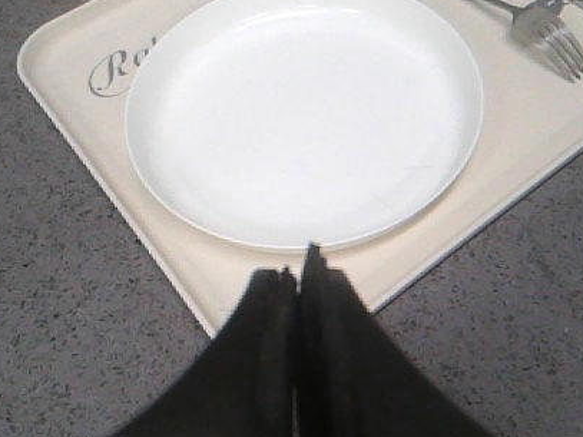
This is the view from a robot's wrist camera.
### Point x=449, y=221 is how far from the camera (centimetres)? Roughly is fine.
33 cm

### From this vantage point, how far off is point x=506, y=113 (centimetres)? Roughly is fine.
36 cm

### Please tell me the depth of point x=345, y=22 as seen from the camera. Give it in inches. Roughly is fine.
16 in

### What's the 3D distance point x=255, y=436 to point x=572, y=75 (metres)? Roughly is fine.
0.35 m

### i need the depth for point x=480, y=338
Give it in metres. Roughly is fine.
0.30 m

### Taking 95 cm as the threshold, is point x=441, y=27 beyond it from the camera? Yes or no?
no

